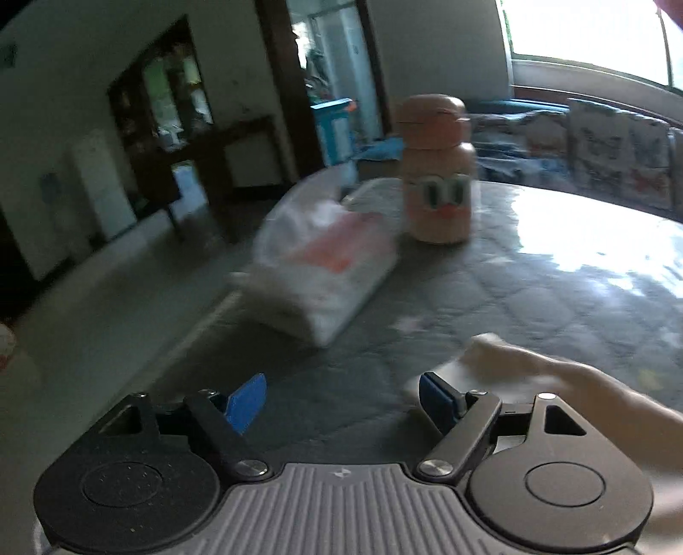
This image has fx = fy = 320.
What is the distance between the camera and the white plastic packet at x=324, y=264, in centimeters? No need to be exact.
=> Around 24 centimeters.
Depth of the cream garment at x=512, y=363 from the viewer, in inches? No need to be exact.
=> Around 7 inches.
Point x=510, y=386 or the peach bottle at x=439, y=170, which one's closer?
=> Point x=510, y=386.
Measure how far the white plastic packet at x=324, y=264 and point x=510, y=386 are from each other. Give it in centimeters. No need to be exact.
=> Around 16 centimeters.
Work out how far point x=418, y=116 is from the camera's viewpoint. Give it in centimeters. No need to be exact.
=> Around 25 centimeters.
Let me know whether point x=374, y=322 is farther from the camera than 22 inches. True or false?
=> False.
